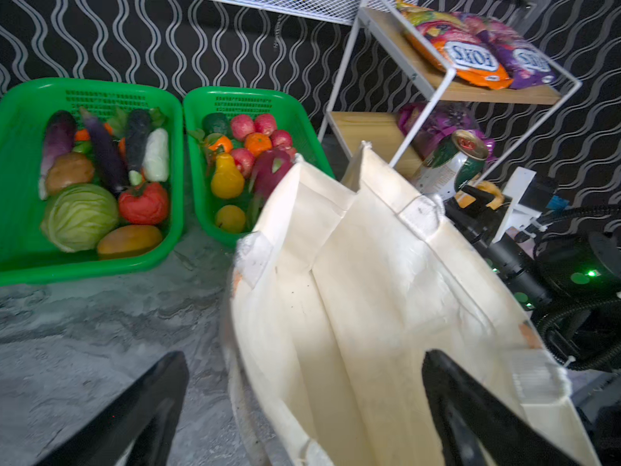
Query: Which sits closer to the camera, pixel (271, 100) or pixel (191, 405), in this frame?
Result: Pixel (191, 405) sits closer.
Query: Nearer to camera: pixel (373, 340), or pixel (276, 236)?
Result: That would be pixel (276, 236).
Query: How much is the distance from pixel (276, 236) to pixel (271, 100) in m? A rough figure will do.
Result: It comes to 0.48 m.
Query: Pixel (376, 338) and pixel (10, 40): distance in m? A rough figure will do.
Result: Around 0.72 m, point to point.
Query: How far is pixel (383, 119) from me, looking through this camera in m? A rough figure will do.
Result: Close to 0.56 m.
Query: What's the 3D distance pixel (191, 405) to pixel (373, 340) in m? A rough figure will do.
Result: That's roughly 0.27 m.
